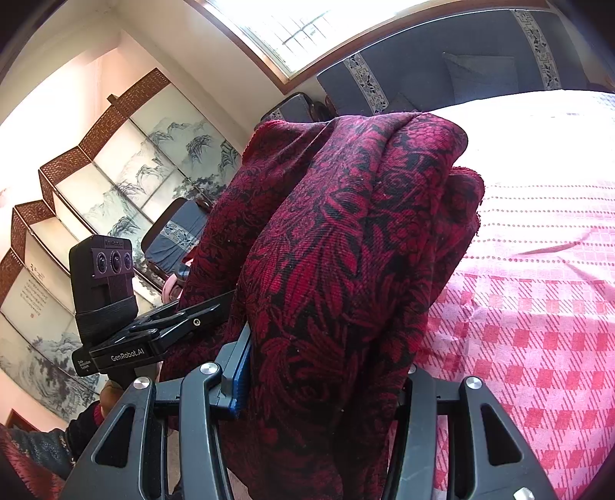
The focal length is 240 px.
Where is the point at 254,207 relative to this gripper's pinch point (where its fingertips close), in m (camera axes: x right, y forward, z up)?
(-0.035, 0.019, 0.070)

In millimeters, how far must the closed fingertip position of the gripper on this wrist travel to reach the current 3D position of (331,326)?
62

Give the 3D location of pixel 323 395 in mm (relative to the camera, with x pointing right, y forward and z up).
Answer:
(6, 69, -45)

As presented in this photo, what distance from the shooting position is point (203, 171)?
181.6 centimetres

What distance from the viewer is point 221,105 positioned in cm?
172.2

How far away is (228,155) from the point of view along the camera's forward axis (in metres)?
1.90

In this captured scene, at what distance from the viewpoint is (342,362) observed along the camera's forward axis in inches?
2.72

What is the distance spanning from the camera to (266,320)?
77 mm

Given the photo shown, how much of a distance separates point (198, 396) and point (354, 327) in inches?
2.21

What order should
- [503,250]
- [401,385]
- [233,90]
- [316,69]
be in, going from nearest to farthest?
[401,385], [503,250], [316,69], [233,90]

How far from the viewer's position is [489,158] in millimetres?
206

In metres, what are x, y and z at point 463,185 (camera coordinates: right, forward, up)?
(0.066, 0.080, 0.031)

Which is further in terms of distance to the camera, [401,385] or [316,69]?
[316,69]

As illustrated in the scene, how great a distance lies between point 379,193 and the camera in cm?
7.7

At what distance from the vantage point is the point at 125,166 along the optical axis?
4.650ft

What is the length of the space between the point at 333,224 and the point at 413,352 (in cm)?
5.1

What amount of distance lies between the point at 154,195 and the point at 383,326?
6.949 feet

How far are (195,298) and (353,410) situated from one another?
0.14 meters

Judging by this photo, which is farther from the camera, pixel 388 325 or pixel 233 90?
pixel 233 90

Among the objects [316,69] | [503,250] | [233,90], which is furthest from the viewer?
[233,90]

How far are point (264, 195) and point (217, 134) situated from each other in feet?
6.93

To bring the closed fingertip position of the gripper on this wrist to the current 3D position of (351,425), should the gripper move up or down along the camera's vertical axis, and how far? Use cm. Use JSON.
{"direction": "down", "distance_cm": 2.4}

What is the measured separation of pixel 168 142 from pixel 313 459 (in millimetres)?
2194

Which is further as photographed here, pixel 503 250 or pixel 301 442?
pixel 503 250

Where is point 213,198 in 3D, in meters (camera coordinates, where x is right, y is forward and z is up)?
(-0.827, 1.923, 0.538)

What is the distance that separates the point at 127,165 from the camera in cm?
142.7

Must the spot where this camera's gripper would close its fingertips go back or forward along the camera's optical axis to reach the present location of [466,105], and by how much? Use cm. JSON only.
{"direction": "forward", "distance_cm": 16.2}
